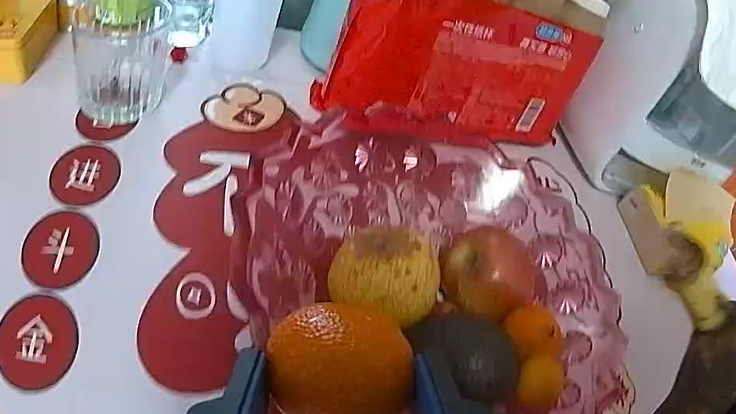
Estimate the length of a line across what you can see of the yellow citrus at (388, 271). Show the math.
Real span ≈ 6.5 cm
Opposite edges: (336, 252), (438, 289)
Apparent span = √((438 − 336)² + (289 − 252)²) = 109 px
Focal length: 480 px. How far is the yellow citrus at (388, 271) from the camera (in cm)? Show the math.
Distance from the camera = focal length × real span ÷ apparent span = 480 × 6.5 ÷ 109 = 28.6 cm
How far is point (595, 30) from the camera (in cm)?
40.4
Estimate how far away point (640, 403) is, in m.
0.34
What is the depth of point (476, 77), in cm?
40.7
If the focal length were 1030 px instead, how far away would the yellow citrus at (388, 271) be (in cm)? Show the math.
Distance from the camera = focal length × real span ÷ apparent span = 1030 × 6.5 ÷ 109 = 61.4 cm
